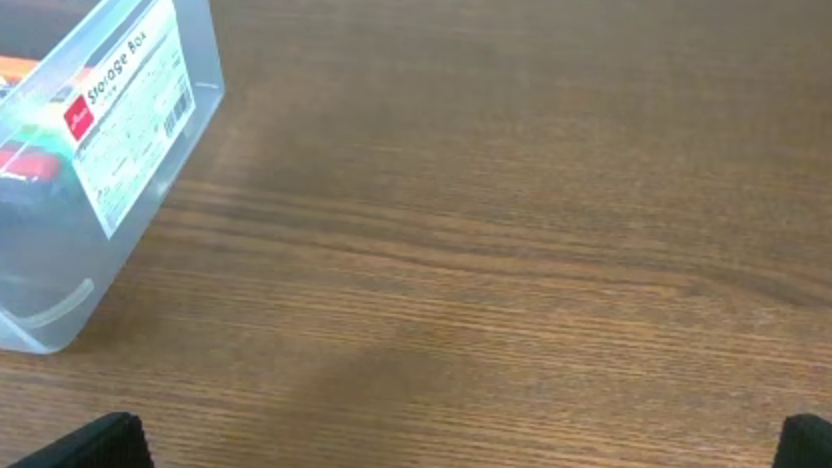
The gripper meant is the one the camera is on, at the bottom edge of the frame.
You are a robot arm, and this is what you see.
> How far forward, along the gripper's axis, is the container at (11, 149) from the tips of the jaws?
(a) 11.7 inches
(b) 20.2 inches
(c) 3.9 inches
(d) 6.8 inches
(c) 3.9 inches
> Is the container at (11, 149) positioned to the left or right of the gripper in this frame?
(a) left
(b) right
(a) left
